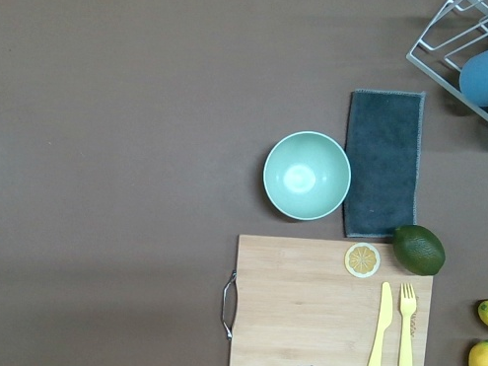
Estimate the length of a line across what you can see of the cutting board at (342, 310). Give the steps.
Physical size ≈ 31.9 cm
Edges: (237, 304), (428, 315)
Apparent size = √((428 − 237)² + (315 − 304)²) = 191 px
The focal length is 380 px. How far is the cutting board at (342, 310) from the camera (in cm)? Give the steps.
Distance from the camera = focal length × physical size ÷ apparent size = 380 × 31.9 ÷ 191 = 63.5 cm
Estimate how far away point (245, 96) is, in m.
0.613
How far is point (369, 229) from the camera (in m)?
0.622
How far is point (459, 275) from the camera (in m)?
0.634
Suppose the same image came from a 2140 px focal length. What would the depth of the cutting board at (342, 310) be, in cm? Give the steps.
Distance from the camera = focal length × physical size ÷ apparent size = 2140 × 31.9 ÷ 191 = 357.4 cm
